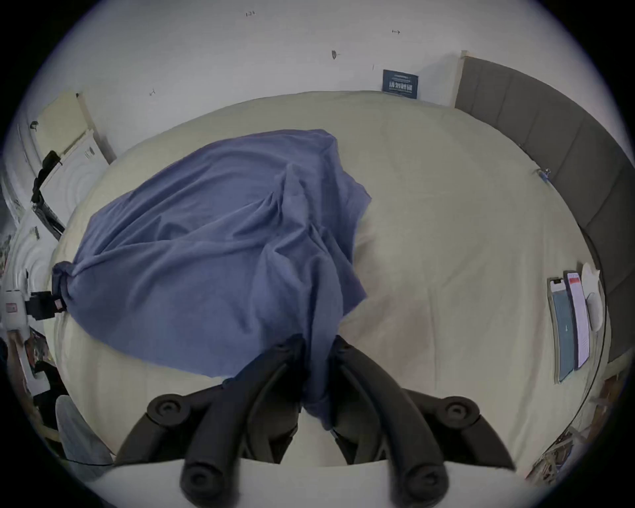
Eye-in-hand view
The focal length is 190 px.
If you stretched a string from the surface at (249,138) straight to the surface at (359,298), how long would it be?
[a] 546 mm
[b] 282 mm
[b]
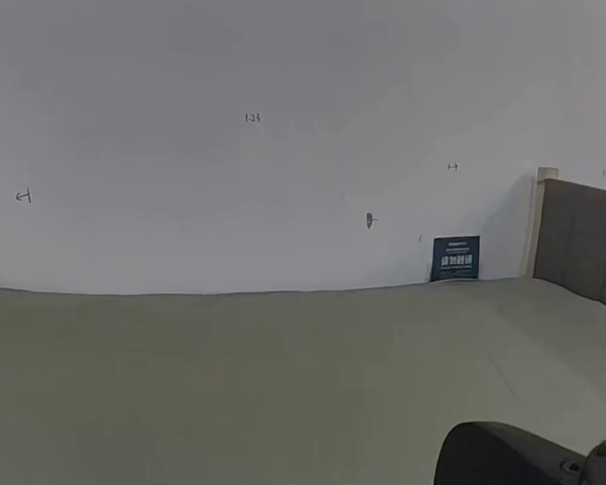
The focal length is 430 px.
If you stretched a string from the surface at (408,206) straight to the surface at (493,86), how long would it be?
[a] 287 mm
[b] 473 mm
[b]
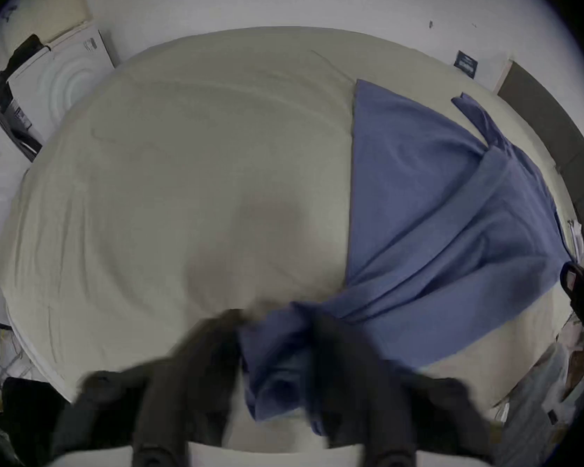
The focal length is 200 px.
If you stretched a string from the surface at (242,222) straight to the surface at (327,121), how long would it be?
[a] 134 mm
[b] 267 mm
[a]
